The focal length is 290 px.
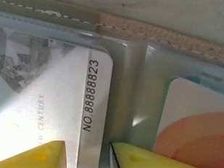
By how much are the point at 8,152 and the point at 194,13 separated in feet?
0.287

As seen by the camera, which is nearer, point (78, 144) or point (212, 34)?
point (212, 34)

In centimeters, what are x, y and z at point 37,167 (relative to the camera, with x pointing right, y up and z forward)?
(-1.9, -2.1, 7.4)

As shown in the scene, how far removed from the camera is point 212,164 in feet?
0.263

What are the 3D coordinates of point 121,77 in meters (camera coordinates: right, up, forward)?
(0.003, 0.002, 0.081)

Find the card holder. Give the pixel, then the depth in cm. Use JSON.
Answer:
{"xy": [29, 3], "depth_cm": 8.3}

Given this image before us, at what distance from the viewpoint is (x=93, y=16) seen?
0.078 metres

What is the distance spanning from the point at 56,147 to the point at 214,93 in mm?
46

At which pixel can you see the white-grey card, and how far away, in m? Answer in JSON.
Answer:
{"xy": [72, 91], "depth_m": 0.088}

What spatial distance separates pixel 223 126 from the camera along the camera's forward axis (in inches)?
2.95

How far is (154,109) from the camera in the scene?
0.082 metres

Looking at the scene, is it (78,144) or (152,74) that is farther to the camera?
(78,144)

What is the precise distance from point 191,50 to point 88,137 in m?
0.044

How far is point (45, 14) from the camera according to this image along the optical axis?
0.269ft

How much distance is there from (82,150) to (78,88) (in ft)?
0.078

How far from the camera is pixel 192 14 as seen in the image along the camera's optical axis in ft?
0.229

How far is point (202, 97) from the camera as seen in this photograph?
0.074 metres

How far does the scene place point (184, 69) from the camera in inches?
2.92
